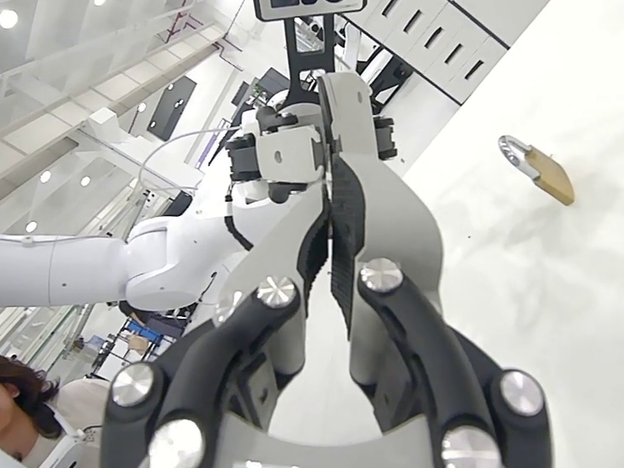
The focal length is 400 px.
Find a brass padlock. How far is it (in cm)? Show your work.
Location: (541, 169)
Endpoints: (503, 136), (574, 198)
Span in the image = √((574 - 503)² + (198 - 136)²) = 94 px
Actual span ≈ 6.7 cm
Depth = focal length · actual span / span in the image = 400 · 6.7 / 94 = 28.5 cm
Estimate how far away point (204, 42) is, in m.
5.94
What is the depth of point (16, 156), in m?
4.28
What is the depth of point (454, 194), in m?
0.46
